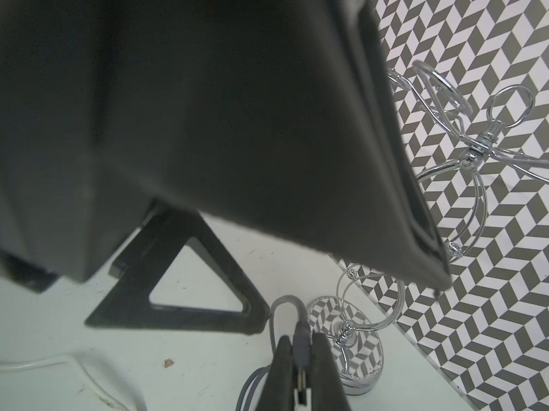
Input: how far away is the spot at (545,328) from the camera in this shot
Output: Approximately 11.4 inches.
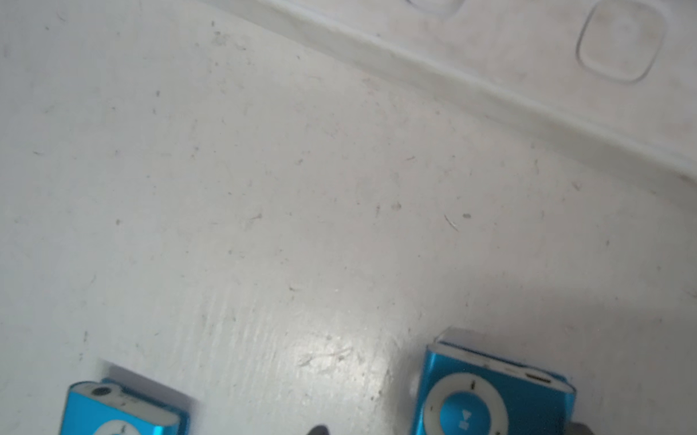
Input: how far away is the power strip at (623,63) from the camera in this shot
Output: Approximately 2.7 inches.
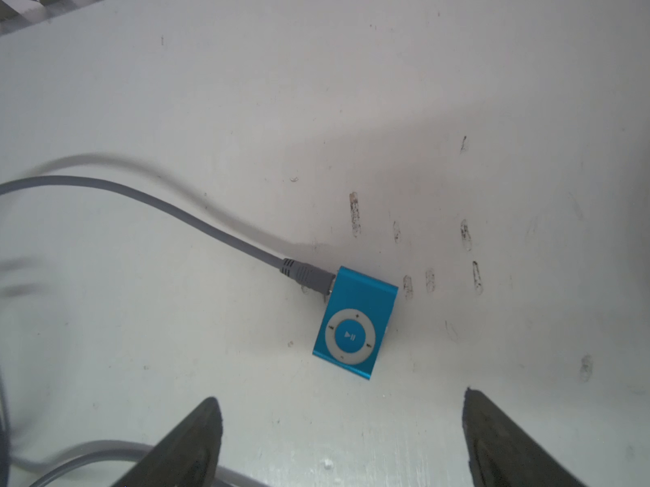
Input: how far away is the spot at (133,129) from the camera in this shot
Output: Approximately 7.0 inches.
